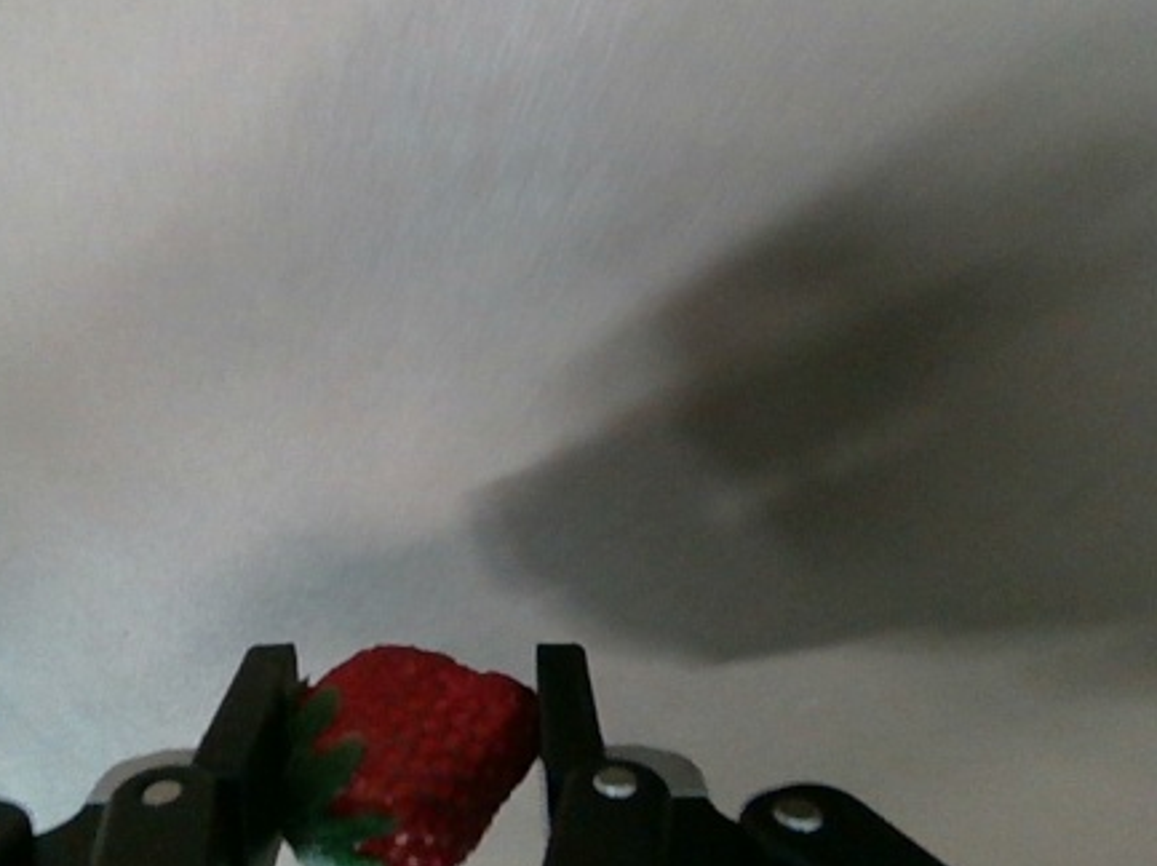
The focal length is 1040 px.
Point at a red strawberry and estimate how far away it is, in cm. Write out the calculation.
Pixel: (415, 747)
Edge pixels: (291, 741), (498, 807)
Apparent span = sqrt((498 - 291)**2 + (807 - 741)**2) = 217 px
Actual span ~ 2.9 cm
Depth = focal length * actual span / apparent span = 1040 * 2.9 / 217 = 13.9 cm
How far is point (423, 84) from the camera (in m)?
0.149
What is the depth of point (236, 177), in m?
0.173
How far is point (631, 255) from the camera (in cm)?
14.4
